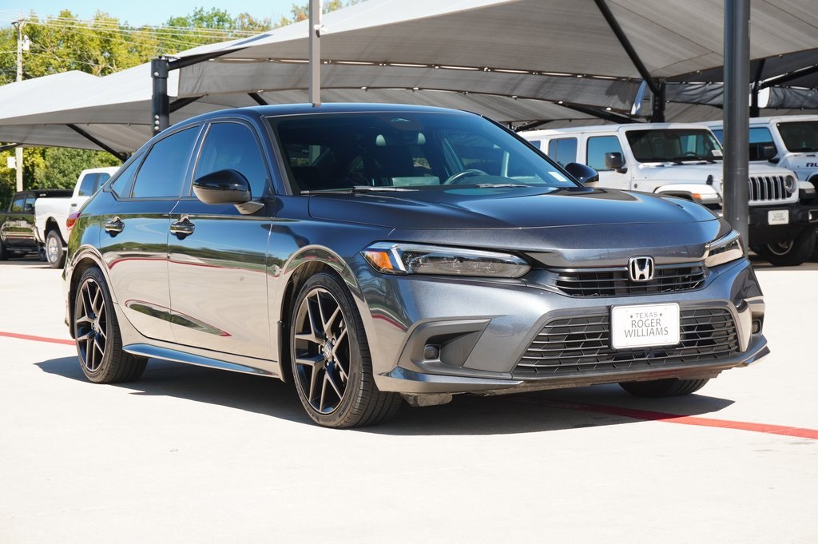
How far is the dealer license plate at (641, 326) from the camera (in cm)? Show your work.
Edge pixels: (610, 328), (680, 324)
Actual size: about 25.6 cm
Apparent size = sqrt((680 - 610)^2 + (328 - 324)^2) = 70 px
Focal length: about 1650 px
Distance from the camera = focal length * actual size / apparent size = 1650 * 25.6 / 70 = 603.4 cm
